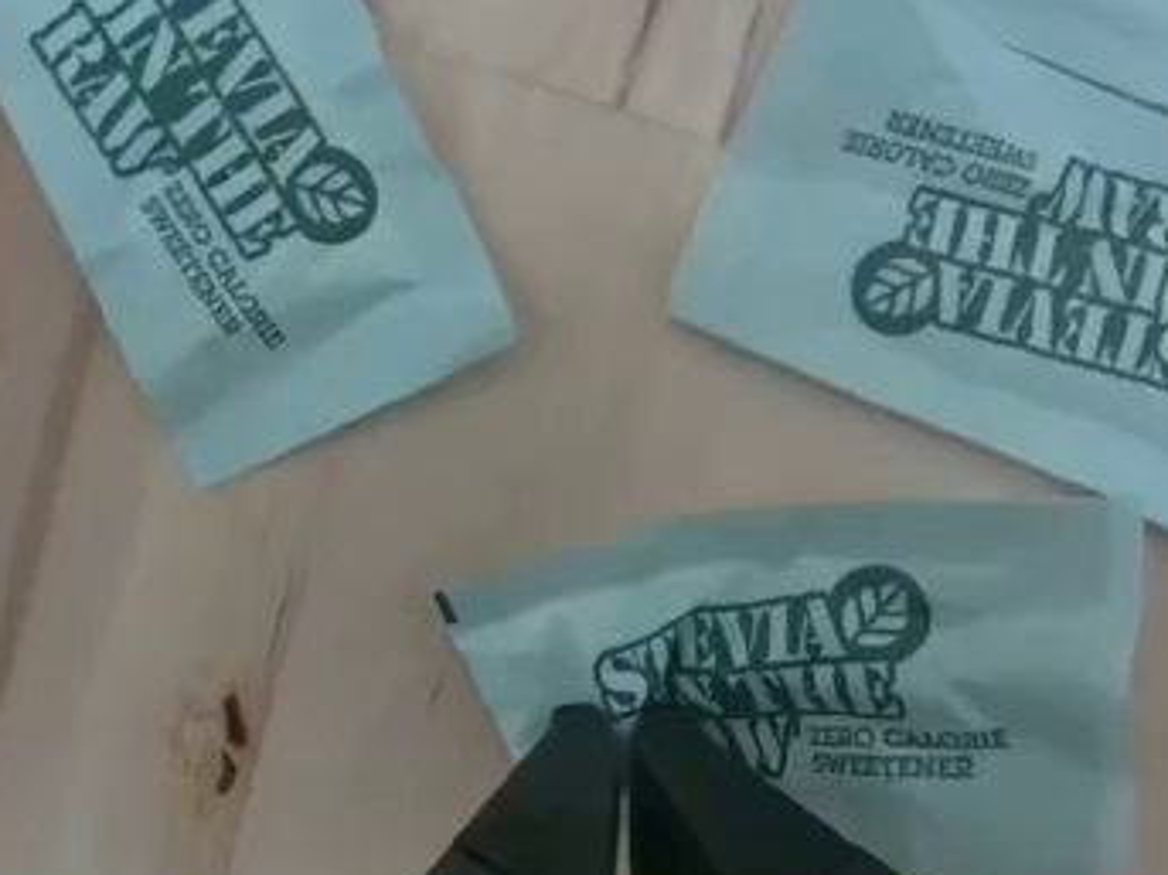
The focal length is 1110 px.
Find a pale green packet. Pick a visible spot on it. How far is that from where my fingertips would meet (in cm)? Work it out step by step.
Where the fingertips would meet: at (616, 748), depth ≈ 10.9 cm
Pale green packet: at (246, 182), depth ≈ 9.5 cm
Forward = object depth - fingertip depth = 9.5 - 10.9 = -1.4 cm
Right of the fingertips ≈ -3.3 cm
Down from the fingertips ≈ -5.1 cm
Total distance = √(forward² + right² + down²) = √((-1.4)² + (-3.3)² + (-5.1)²) = 6.2 cm
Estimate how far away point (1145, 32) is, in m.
0.09
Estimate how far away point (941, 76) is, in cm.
9.3
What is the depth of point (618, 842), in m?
0.08
